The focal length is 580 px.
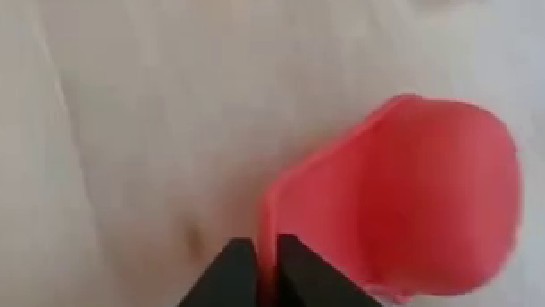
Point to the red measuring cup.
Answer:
(419, 202)

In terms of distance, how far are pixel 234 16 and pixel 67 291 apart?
9.5cm

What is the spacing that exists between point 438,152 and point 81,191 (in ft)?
0.291

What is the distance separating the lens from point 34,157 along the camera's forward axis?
13.7cm

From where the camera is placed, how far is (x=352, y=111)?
197 mm

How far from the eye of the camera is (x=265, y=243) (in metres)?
0.102

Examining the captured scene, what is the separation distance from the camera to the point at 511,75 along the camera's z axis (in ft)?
0.807

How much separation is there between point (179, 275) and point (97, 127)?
4.5cm

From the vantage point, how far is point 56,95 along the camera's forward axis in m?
0.144

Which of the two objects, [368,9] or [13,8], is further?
[368,9]

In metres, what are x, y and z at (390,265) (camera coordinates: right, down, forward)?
(0.029, 0.028, 0.152)

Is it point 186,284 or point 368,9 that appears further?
point 368,9

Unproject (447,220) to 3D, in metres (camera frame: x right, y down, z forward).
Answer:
(0.041, 0.016, 0.145)

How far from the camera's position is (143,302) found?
0.145m

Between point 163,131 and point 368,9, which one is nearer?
point 163,131

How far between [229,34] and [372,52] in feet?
0.184

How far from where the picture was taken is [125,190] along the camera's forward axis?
14.9 cm

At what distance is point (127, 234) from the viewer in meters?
0.147
